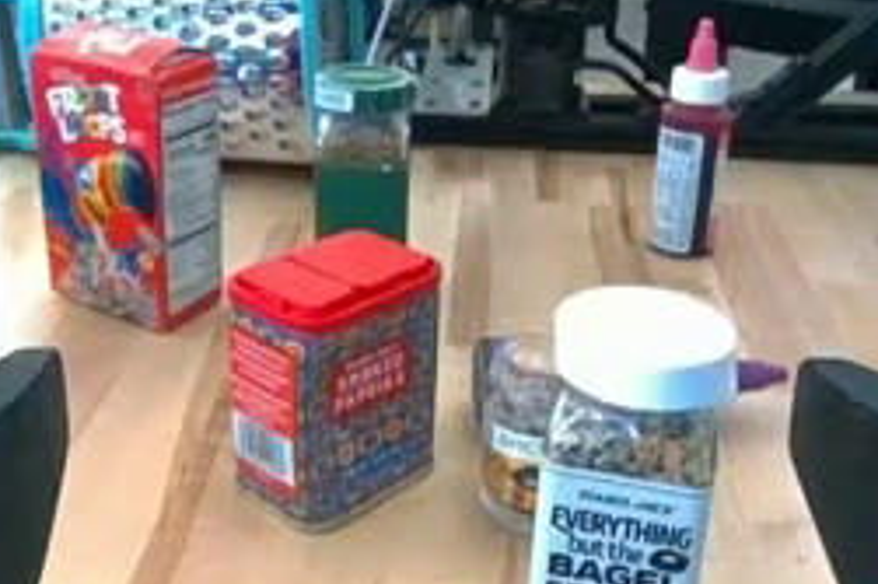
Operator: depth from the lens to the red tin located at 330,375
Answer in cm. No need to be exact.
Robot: Estimated at 38 centimetres.
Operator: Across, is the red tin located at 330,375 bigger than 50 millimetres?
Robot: yep
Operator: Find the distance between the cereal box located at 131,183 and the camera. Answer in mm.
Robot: Approximately 518 millimetres.
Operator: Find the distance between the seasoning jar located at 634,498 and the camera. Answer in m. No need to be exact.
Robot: It's about 0.30 metres away.
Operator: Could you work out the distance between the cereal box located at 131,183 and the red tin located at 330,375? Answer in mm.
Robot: About 178 millimetres.
